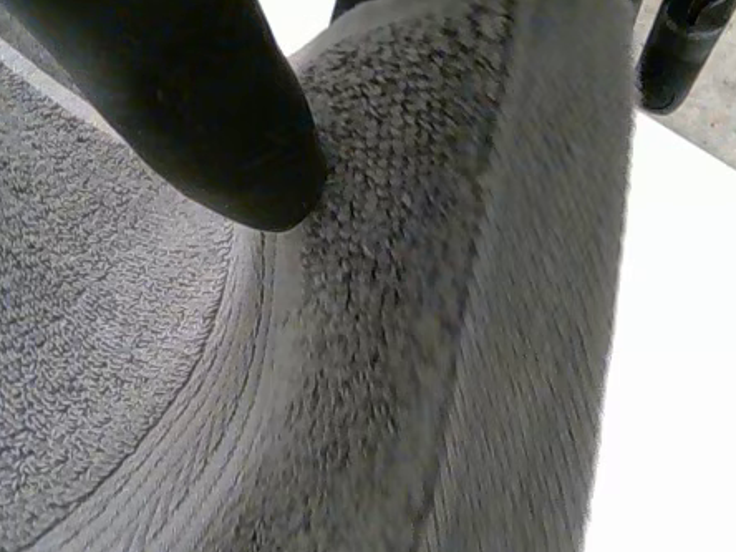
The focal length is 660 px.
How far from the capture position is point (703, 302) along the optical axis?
449mm

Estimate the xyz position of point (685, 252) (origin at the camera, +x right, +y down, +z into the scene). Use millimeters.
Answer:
(241, -18, 482)

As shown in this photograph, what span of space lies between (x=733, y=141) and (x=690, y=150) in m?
0.042

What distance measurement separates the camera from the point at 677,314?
43.6 centimetres

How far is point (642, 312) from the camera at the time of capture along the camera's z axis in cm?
43.1

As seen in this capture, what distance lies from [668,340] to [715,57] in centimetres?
31.9

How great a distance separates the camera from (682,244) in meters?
0.487

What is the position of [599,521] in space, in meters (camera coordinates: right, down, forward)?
(0.117, 0.124, 0.329)

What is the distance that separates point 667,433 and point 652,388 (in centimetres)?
2.9

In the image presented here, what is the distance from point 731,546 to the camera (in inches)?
13.15

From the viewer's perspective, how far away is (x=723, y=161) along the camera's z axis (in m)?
0.600

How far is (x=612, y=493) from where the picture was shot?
34.0 centimetres

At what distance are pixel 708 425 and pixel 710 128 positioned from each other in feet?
1.116

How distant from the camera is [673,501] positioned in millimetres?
344

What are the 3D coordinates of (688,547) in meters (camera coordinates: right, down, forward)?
(0.164, 0.139, 0.329)

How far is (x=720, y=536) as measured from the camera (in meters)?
0.336
